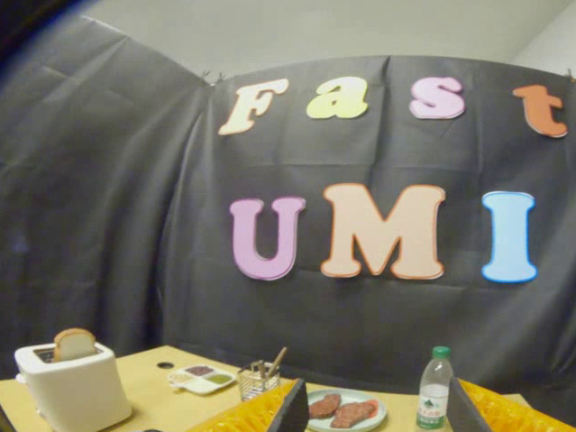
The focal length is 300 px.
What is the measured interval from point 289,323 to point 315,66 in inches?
49.65

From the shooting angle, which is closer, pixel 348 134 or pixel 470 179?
pixel 470 179

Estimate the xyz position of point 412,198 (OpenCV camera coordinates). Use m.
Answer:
(0.384, -0.071, 0.874)

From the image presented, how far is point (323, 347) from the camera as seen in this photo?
874 millimetres

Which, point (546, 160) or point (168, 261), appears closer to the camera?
point (546, 160)

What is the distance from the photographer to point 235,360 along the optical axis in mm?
991

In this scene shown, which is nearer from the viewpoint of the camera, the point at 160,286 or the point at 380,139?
the point at 380,139

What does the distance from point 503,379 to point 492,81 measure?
1.271 m

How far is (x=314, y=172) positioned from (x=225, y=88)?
2.835 feet

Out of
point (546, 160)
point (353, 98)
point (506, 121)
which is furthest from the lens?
point (353, 98)

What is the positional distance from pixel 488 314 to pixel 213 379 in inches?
32.68

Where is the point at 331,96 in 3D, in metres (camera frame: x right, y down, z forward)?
(0.134, -0.573, 1.134)

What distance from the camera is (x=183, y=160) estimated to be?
1352 millimetres

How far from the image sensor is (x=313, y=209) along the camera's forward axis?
1.010 meters

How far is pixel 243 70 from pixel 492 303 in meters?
1.840

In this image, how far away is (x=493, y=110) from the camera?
2.756 feet

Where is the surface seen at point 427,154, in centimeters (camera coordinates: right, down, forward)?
(44.3, -25.2, 89.4)

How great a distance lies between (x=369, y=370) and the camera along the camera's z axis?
786 mm

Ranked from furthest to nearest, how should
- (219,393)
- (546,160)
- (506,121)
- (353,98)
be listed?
(353,98) → (506,121) → (546,160) → (219,393)

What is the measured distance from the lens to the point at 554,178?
2.253 feet

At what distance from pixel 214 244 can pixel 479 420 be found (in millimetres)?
1148

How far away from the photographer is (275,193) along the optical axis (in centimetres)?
109.7

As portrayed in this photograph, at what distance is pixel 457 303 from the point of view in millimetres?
722
